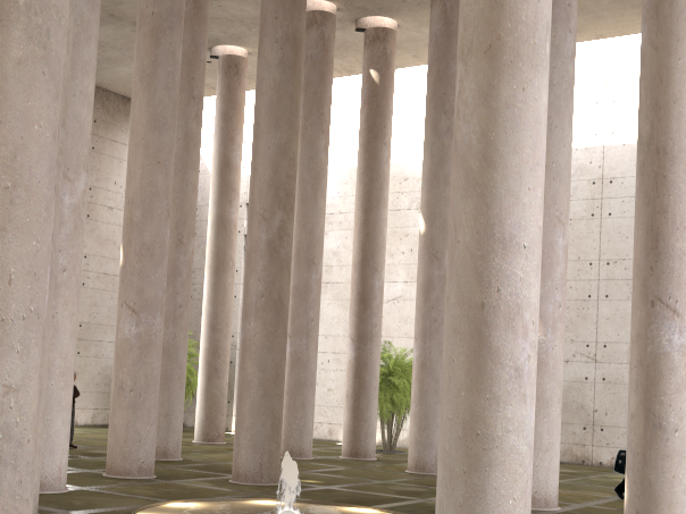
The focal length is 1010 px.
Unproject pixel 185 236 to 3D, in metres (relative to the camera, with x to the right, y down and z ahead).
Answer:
(-3.23, -0.41, 20.68)

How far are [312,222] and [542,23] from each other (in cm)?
1452

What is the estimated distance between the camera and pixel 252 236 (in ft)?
55.7

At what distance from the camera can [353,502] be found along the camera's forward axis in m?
14.8

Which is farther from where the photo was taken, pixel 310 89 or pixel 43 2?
pixel 310 89

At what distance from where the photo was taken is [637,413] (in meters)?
11.4

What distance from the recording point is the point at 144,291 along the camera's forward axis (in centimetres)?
1668

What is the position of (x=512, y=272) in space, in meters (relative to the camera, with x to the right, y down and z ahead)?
(1.40, 0.13, 8.34)

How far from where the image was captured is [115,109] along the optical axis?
32.0 meters

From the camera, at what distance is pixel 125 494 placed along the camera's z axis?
14.2 metres

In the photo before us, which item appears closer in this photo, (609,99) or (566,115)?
(566,115)

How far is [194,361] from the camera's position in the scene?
1224 inches

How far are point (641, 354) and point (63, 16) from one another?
7.17 meters

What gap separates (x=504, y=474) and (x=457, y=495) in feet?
1.40

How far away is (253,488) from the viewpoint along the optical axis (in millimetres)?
15857

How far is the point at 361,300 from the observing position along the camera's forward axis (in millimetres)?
23646

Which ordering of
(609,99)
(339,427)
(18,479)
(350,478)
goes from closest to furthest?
(18,479)
(350,478)
(609,99)
(339,427)

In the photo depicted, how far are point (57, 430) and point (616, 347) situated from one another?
15844 millimetres

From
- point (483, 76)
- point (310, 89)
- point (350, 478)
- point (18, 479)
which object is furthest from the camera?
point (310, 89)

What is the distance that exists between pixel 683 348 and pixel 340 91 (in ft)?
70.1

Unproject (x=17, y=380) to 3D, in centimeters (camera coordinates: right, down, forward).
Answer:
(-260, 99, 795)

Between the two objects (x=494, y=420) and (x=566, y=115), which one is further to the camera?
(x=566, y=115)

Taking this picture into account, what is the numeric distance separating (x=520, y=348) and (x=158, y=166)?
33.0ft
